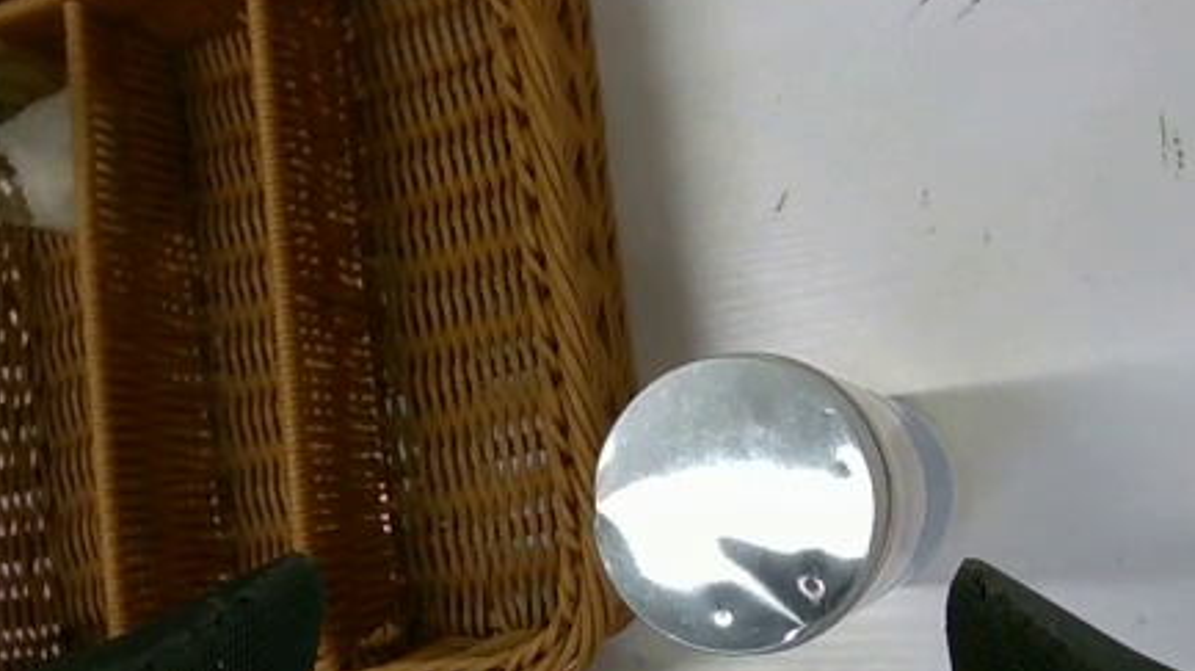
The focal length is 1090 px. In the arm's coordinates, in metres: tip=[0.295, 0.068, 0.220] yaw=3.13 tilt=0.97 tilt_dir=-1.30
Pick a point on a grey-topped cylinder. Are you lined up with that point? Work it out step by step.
Grey-topped cylinder: at (746, 503)
Where the gripper would land if lowered vertically: (757, 556)
Gap right in the image ≈ -0.002 m
Gap up in the image ≈ 0.010 m
Image right, in the arm's axes = (cos(yaw), sin(yaw)) = (cos(3.13), sin(3.13)) = (-1.000, 0.012)
Image up, in the arm's axes = (-sin(yaw), cos(yaw)) = (-0.012, -1.000)
Move = gap right * image right + gap up * image up = -0.002 * (-1.000, 0.012) + 0.010 * (-0.012, -1.000) = (0.002, -0.010) m
New position = tip + move = (0.295, 0.068) + (0.002, -0.010) = (0.297, 0.058) m
Length of the move = sqrt(0.002^2 + (-0.010)^2) = 0.010 m
Lined up (within 0.02 m)? 0.010 < 0.02, so yes
